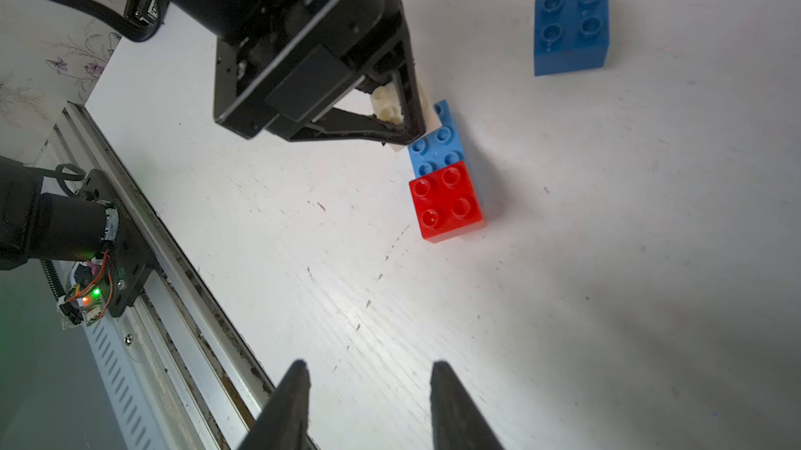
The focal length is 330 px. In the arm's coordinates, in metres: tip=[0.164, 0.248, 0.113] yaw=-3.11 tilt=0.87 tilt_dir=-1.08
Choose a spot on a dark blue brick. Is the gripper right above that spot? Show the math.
Dark blue brick: at (571, 16)
Where the gripper would land: (449, 342)
Gap right in the image ≈ 0.079 m
Gap up in the image ≈ 0.149 m
Image right, in the arm's axes = (cos(yaw), sin(yaw)) = (cos(-3.11), sin(-3.11)) = (-1.000, -0.032)
Image up, in the arm's axes = (-sin(yaw), cos(yaw)) = (0.032, -1.000)
Move = gap right · image right + gap up · image up = 0.079 · (-1.000, -0.032) + 0.149 · (0.032, -1.000) = (-0.074, -0.152) m
New position = tip + move = (0.164, 0.248) + (-0.074, -0.152) = (0.090, 0.096) m
Distance to move = √((-0.074)² + (-0.152)²) = 0.169 m
Lined up (within 0.02 m)? 0.169 ≥ 0.02, so no
